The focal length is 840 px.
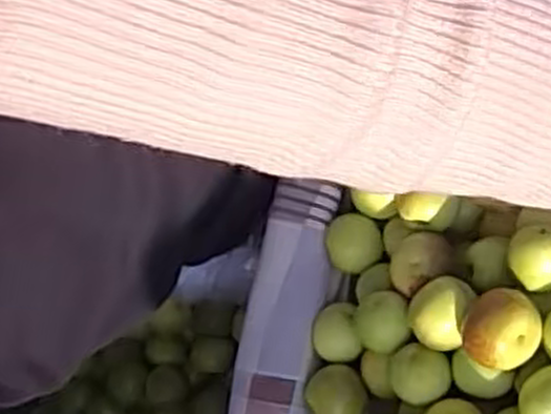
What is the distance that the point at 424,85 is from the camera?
22.9 centimetres

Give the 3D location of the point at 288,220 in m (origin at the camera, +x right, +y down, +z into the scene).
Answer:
(0.009, 0.007, 0.478)

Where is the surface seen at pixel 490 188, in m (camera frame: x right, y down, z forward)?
(0.071, -0.007, 0.273)

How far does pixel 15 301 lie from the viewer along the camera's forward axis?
508 millimetres

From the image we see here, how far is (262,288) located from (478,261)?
0.121 meters

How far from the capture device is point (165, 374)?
73.3cm

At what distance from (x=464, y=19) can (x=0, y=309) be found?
363mm

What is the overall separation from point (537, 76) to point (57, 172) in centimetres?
31.3

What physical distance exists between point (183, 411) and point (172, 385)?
0.027 metres

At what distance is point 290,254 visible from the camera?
473mm

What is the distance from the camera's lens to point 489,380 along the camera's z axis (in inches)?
15.41

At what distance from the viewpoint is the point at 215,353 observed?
0.729 metres

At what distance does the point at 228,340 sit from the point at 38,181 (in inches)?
11.18

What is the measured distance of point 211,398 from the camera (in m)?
0.712

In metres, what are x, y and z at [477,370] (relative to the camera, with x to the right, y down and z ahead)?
(0.096, 0.079, 0.393)

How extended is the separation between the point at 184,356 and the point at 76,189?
27.7cm

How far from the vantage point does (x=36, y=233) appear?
0.497 m

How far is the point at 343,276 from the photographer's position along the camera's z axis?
1.559 feet
